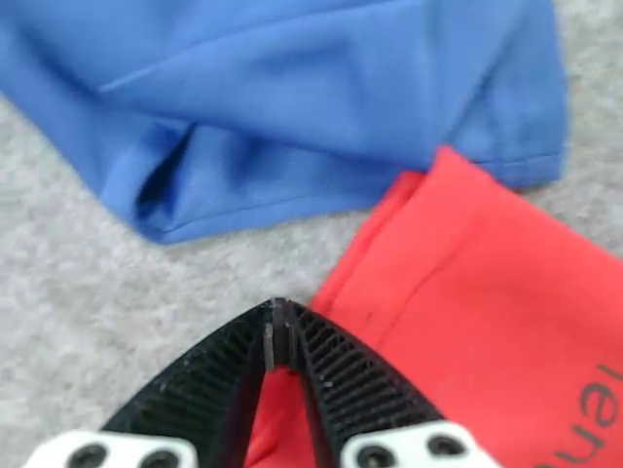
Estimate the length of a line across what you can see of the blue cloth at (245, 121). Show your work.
Physical span ~ 13.1 cm
Opposite edges: (33, 121), (565, 121)
Apparent span = 565 - 33 = 532 px
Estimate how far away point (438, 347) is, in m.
0.119
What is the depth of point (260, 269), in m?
0.125
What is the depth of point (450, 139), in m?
0.114
